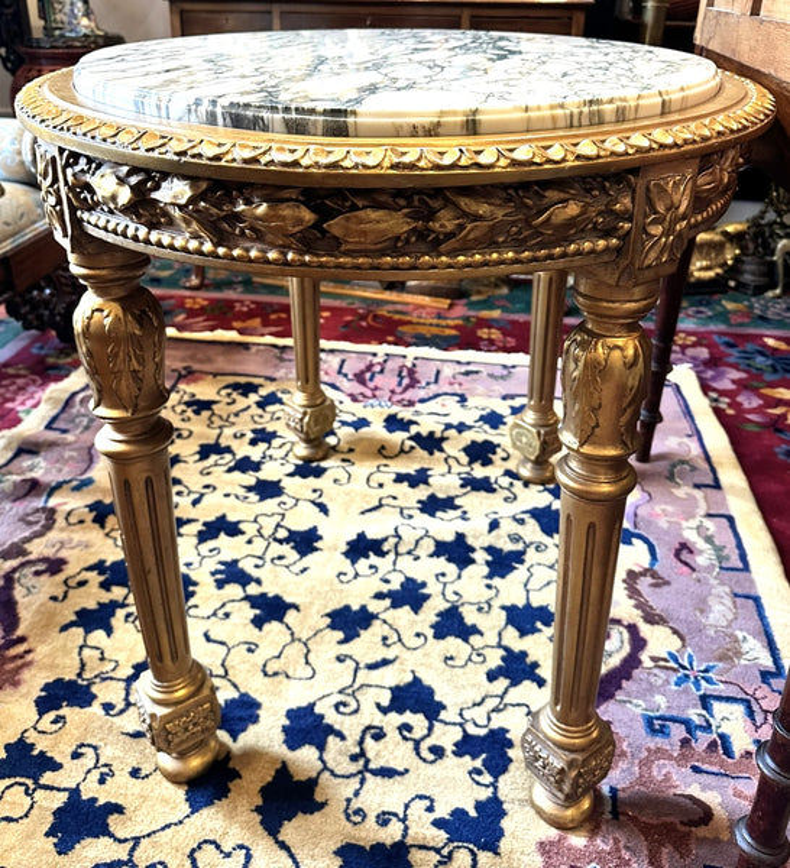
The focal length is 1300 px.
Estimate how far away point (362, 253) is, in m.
1.024
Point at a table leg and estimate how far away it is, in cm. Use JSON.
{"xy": [588, 543], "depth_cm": 120.2}
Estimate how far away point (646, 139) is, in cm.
101.0
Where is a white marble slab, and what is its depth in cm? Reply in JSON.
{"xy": [391, 83], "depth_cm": 109.3}
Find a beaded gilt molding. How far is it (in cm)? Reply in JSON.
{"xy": [369, 151], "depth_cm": 97.8}
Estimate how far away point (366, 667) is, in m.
1.555
